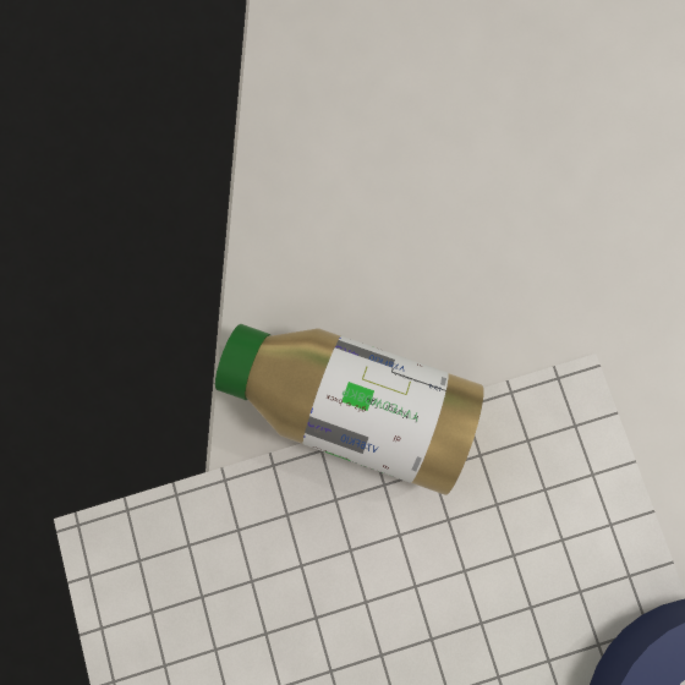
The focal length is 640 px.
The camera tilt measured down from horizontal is 81 deg.
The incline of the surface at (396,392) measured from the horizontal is 18 deg.
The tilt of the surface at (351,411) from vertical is 76 deg.
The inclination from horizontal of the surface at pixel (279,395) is 37 deg.
